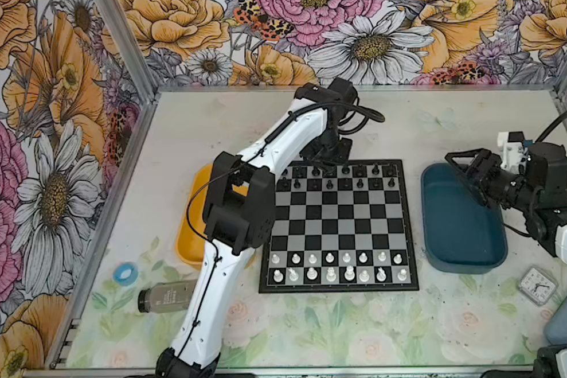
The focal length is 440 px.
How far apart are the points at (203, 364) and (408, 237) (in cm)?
46.3
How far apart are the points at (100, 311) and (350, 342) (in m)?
0.493
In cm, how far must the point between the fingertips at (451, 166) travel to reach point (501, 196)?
13.2
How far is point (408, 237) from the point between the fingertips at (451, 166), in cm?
18.4
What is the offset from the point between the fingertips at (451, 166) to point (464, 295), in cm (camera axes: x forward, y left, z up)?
0.0, -2.6, -25.7
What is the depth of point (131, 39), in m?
1.119
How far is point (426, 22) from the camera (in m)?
1.115
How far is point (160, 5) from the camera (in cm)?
107.1
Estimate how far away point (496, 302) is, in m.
0.863
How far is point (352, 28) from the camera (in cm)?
111.9
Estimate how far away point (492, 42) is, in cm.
116.4
